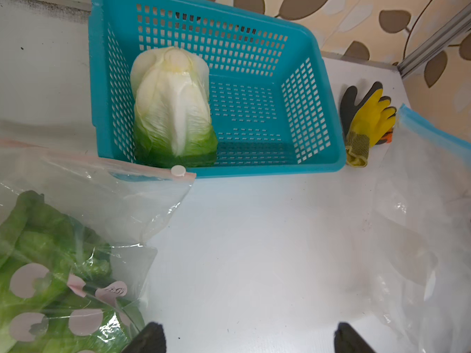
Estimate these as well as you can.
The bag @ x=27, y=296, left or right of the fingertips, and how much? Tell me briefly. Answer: Close to 18.5 cm to the left.
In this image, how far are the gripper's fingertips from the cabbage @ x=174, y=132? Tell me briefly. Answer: 22.6 cm from the fingertips.
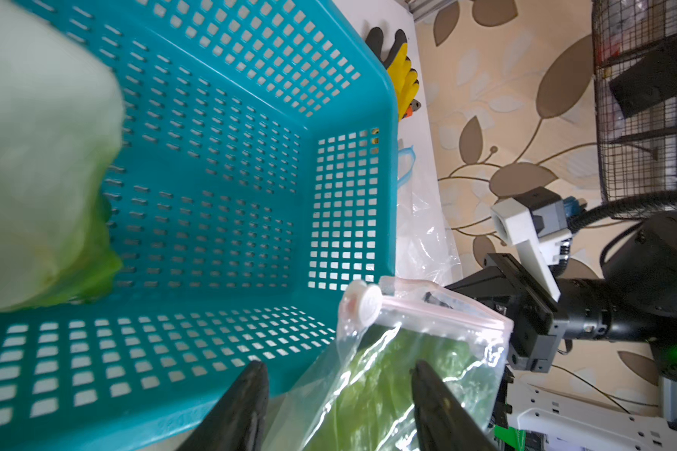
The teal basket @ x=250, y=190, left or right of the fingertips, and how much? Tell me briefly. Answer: Close to 9.1 cm to the left.
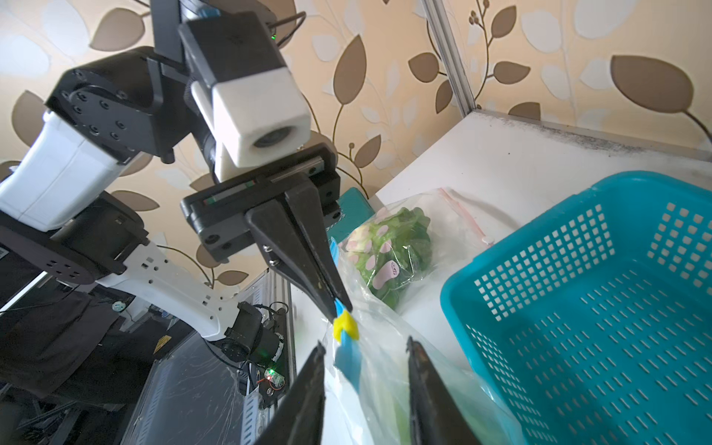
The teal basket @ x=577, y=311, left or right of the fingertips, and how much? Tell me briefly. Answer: Close to 26.6 cm to the right.
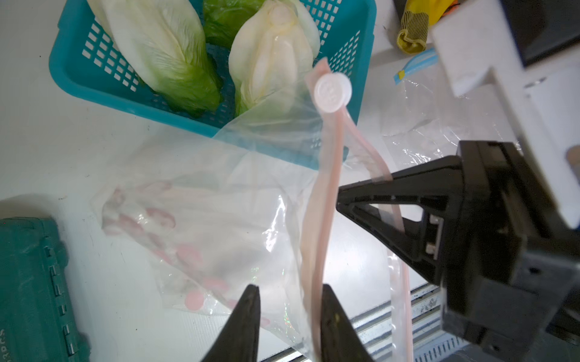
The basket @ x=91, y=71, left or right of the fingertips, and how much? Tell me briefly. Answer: Close to 24.3 cm to the left.
